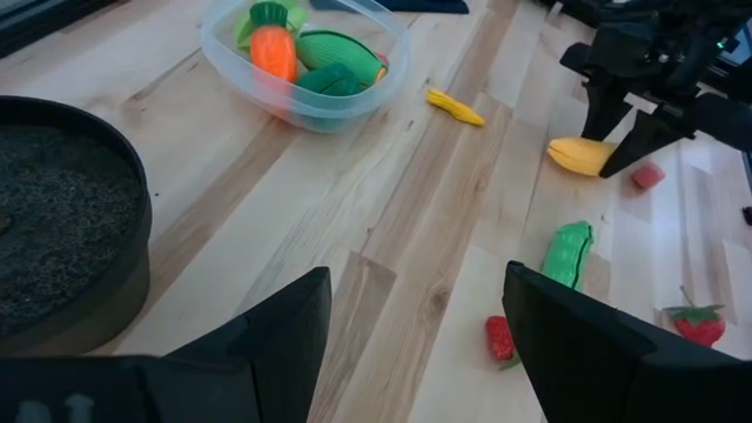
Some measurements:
Input: What distance lies between the small red strawberry at pixel (698,321) and the tips of the gripper in millimetres? Just the number.
Output: 333
